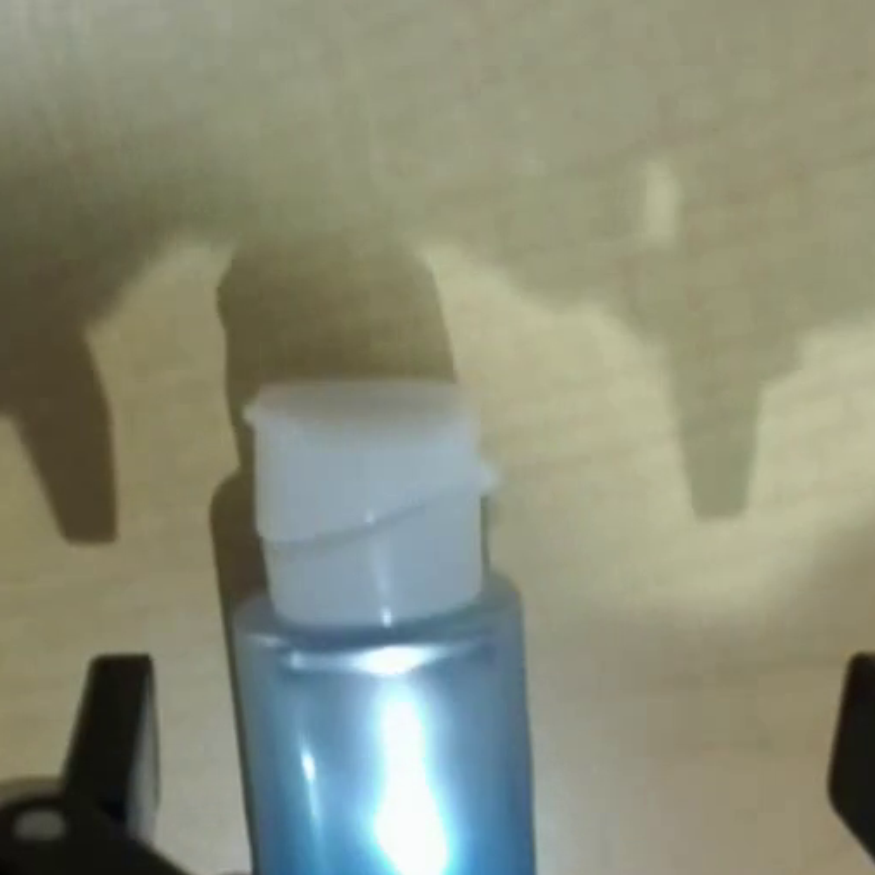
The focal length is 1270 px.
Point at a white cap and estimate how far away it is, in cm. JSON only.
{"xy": [370, 471], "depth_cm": 16.5}
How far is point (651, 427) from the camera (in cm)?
19.1
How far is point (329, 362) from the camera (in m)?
0.185
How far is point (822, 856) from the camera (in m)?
0.217
